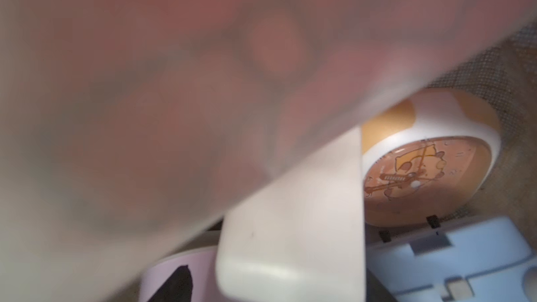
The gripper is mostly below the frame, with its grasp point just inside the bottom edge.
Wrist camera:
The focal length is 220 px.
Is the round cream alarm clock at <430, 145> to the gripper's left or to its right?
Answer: Right
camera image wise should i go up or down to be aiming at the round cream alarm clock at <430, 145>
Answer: Up
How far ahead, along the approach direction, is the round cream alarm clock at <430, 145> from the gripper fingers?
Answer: 62 mm
